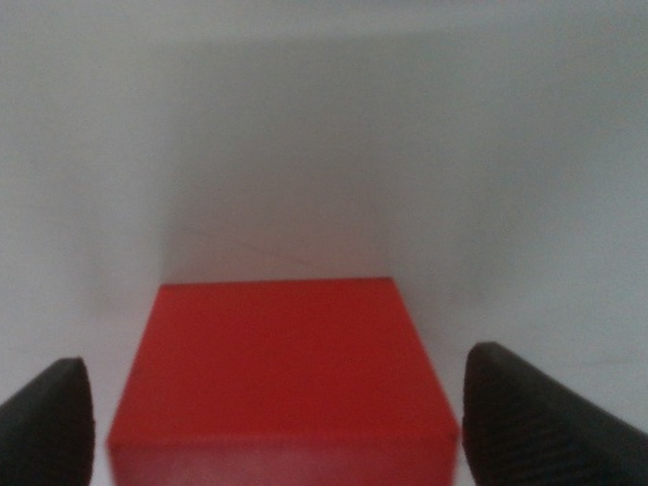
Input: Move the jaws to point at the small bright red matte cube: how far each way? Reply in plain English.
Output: 0.0 cm left and 0.8 cm up in the end effector's frame.
